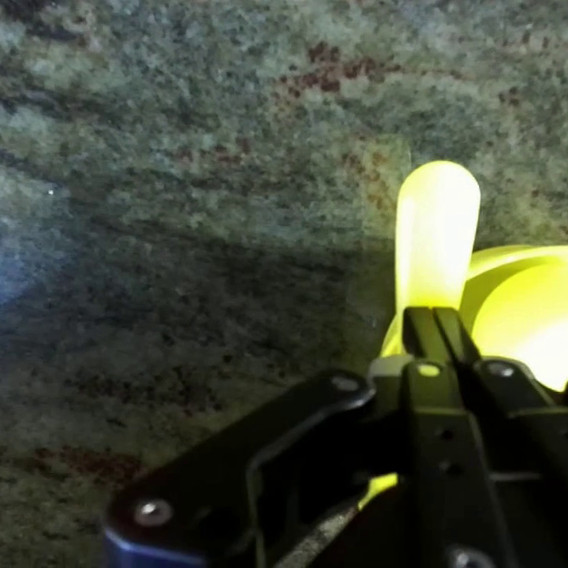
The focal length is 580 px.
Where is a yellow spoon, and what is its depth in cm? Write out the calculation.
Pixel: (439, 226)
Opposite edges: (430, 306), (441, 161)
Size in the image = sqrt((441 - 430)^2 + (306 - 161)^2) = 145 px
Actual size: about 4.1 cm
Depth = focal length * actual size / size in the image = 580 * 4.1 / 145 = 16.4 cm
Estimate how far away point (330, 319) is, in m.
0.229
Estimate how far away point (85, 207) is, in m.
0.211
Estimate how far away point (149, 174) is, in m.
0.208
